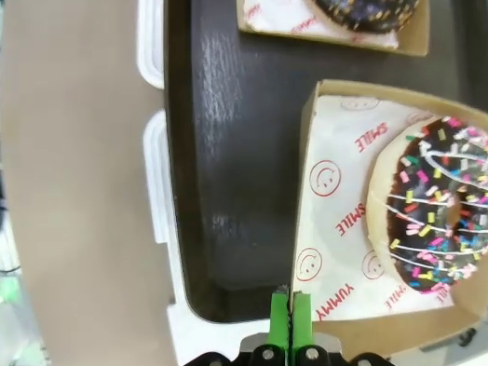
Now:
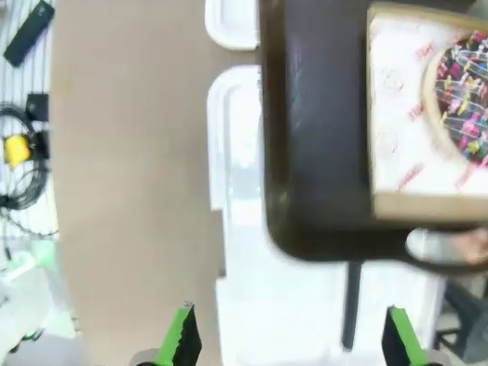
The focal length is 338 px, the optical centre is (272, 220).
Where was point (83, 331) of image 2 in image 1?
[54, 360]
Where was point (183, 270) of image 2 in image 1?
[138, 298]
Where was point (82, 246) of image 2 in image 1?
[44, 283]
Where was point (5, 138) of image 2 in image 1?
out of view
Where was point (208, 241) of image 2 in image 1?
[157, 271]
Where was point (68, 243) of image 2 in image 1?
[31, 281]
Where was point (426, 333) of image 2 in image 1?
hidden
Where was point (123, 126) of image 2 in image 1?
[70, 170]
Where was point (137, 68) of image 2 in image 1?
[78, 114]
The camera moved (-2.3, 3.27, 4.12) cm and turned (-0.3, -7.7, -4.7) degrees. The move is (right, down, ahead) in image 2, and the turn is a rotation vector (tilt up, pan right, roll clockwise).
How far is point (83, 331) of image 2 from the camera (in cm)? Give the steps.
Match in image 1: (54, 360)
Lens distortion: too large to triangulate
Depth ~ 50.1 cm
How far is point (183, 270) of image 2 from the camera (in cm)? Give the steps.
Match in image 1: (138, 298)
Lens distortion: too large to triangulate
Depth ~ 47.4 cm
